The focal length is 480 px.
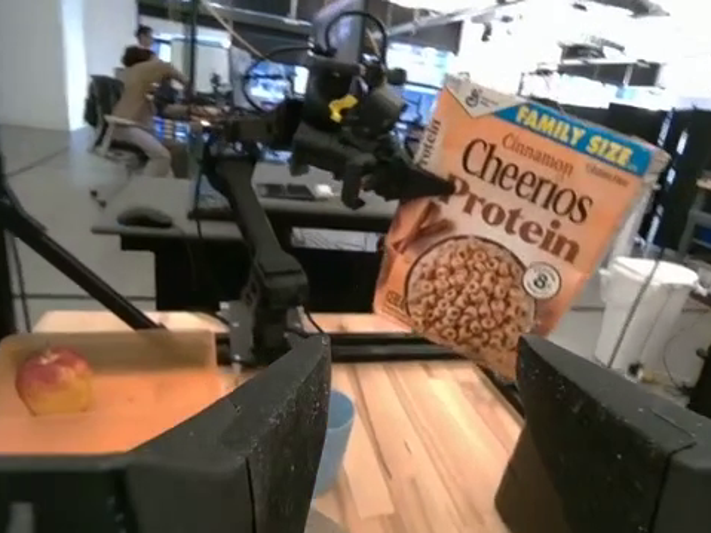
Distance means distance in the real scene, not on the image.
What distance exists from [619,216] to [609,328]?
255.1cm

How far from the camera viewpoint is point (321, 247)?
1.681 m

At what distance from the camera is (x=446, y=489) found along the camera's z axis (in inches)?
22.02

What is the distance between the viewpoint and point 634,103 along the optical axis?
4.681 metres

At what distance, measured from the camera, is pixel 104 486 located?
0.119 ft

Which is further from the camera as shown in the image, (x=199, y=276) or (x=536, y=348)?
(x=199, y=276)

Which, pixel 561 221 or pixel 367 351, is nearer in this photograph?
pixel 561 221

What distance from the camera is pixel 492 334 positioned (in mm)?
554

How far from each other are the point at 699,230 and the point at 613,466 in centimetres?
481.3

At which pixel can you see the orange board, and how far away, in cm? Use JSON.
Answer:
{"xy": [135, 394], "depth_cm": 64.5}

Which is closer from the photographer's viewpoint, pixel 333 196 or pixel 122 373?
pixel 122 373

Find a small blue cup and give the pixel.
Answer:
(339, 423)

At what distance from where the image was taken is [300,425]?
0.261 ft

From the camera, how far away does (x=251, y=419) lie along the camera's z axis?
68 millimetres

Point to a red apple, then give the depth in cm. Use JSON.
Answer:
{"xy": [54, 382], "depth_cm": 55.5}

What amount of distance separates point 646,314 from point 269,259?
2461mm

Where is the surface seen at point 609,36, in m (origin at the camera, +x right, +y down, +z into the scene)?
(2.516, -2.279, 4.621)

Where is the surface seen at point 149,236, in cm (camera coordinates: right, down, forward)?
(-45.5, -6.5, 109.7)

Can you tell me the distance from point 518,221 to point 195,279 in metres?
0.852

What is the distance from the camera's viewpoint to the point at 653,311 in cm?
247.9
